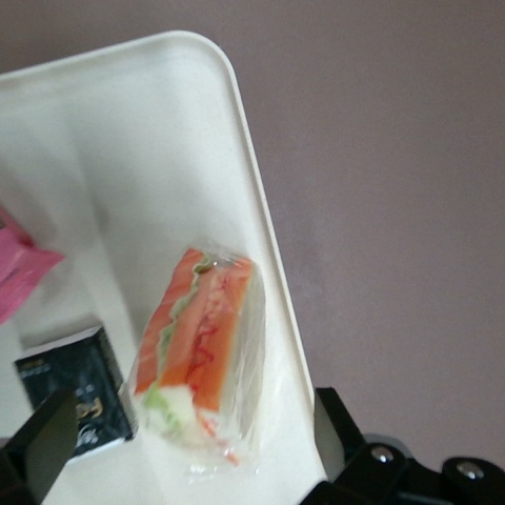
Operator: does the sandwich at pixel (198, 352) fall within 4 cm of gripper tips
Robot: yes
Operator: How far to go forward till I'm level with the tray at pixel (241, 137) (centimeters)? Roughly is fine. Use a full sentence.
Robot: Along the tool axis, the tray at pixel (241, 137) sits beyond the tool tip by 12 cm.
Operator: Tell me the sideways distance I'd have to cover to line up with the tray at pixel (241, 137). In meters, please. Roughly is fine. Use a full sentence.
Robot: The lateral move that lines the hand up with the tray at pixel (241, 137) is 0.02 m to the right.
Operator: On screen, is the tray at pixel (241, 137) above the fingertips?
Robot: Yes.
